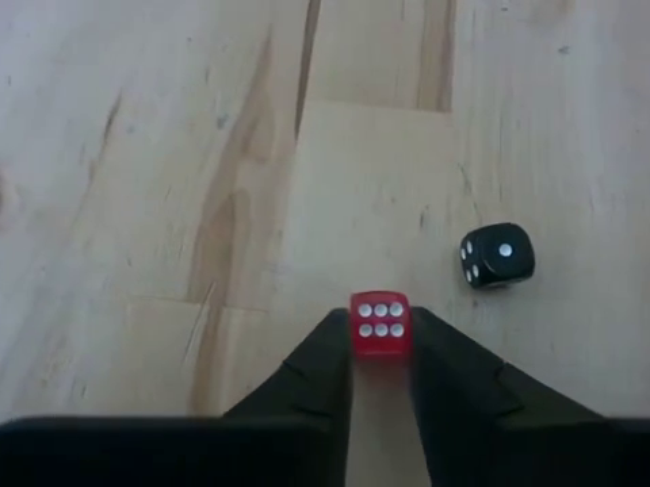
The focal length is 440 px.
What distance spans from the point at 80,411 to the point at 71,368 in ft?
0.036

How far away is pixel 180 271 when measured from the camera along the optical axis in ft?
0.382

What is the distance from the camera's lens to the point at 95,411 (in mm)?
107

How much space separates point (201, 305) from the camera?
11.4 centimetres

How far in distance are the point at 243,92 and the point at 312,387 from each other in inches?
3.79

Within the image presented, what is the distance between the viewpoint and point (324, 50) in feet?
0.443

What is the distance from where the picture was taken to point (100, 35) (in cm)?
13.9

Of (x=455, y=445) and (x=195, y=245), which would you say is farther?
(x=195, y=245)

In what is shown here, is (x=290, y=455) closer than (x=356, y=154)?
Yes

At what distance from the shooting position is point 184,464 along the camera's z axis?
36 mm

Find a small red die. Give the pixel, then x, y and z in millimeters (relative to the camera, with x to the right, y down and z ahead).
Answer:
(379, 325), at (13, 19, 101)

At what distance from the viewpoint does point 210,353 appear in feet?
0.362

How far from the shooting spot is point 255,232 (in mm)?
119

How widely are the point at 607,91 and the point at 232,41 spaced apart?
0.377 feet

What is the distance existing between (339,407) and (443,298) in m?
0.056

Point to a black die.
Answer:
[497,256]

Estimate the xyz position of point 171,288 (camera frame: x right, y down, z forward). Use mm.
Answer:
(-40, 12, 115)

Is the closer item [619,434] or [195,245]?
[619,434]

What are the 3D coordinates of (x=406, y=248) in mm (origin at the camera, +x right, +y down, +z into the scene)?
(22, 1, 116)
